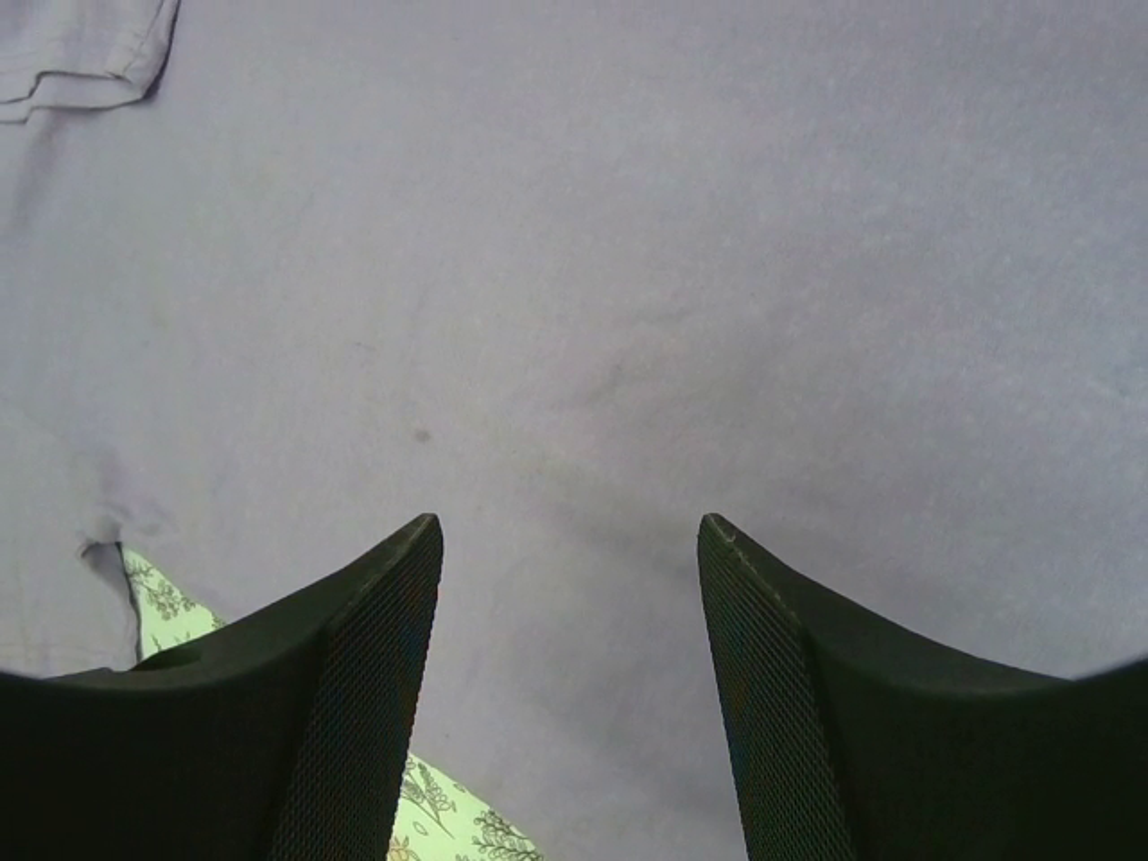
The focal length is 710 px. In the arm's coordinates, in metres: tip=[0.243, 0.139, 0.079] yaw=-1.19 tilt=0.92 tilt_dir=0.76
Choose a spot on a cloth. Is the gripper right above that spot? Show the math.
Cloth: at (69, 52)
Going straight down, the gripper lands at: (670, 495)
Gap right in the picture ≈ -0.278 m
Gap up in the picture ≈ 0.187 m
Picture right, in the arm's axes = (cos(yaw), sin(yaw)) = (cos(-1.19), sin(-1.19)) = (0.372, -0.928)
Picture up, in the arm's axes = (-sin(yaw), cos(yaw)) = (0.928, 0.372)
Move = gap right * picture right + gap up * picture up = -0.278 * (0.372, -0.928) + 0.187 * (0.928, 0.372) = (0.070, 0.328) m
Goal = tip + move = (0.243, 0.139) + (0.070, 0.328) = (0.313, 0.467) m
Length of the move = sqrt(0.070^2 + 0.328^2) = 0.335 m
Lined up (within 0.02 m)? 0.335 >= 0.02, so no
